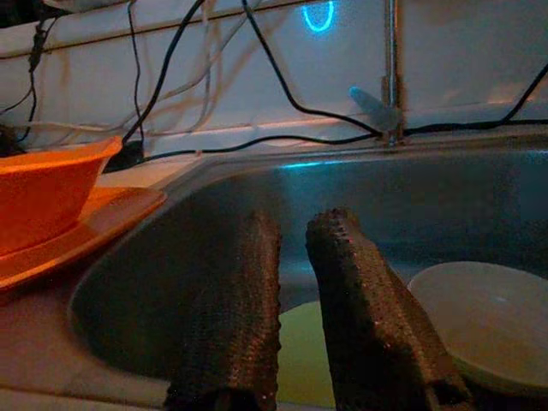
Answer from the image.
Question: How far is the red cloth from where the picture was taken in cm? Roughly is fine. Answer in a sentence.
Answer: This photo doesn't show any red cloth.

Question: what's the real distance the spot at <526, 312> to the pale bowl at pixel <479, 312>
Answer in cm. Roughly is fine. Tell me briefly.
Answer: 4 centimetres

Question: what depth is the spot at <94, 276> at
Answer in cm. Roughly is fine. Tell me briefly.
Answer: Approximately 23 centimetres.

Question: what's the real distance the spot at <512, 253> to the spot at <396, 141>
Answer in cm. Roughly is fine. Tell me briefly.
Answer: Somewhere around 19 centimetres.

